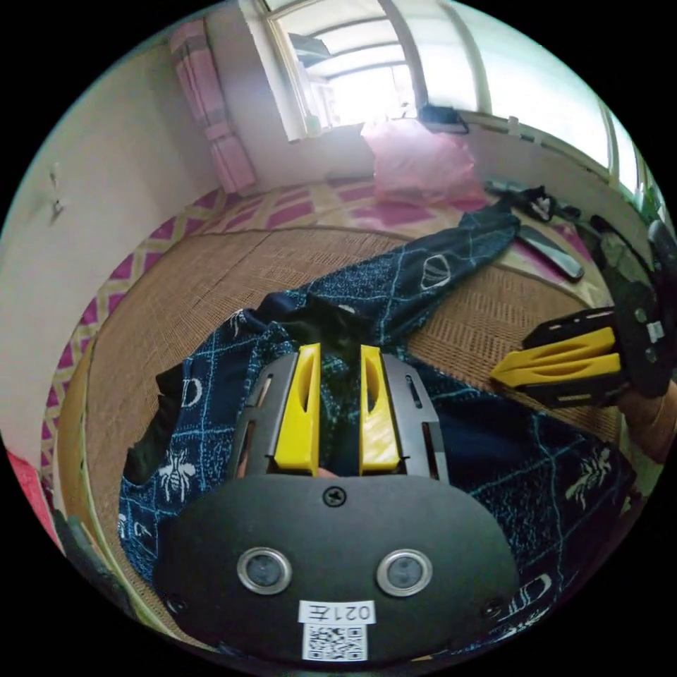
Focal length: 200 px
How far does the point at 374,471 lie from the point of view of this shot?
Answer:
I'd say 6.0 centimetres.
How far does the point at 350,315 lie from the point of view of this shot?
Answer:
I'd say 23.6 centimetres.
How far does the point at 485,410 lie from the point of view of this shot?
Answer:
I'd say 16.0 centimetres.
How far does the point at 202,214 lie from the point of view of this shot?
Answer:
I'd say 108.6 centimetres.
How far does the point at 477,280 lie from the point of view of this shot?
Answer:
I'd say 27.3 centimetres.
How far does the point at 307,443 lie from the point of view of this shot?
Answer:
I'd say 6.7 centimetres.
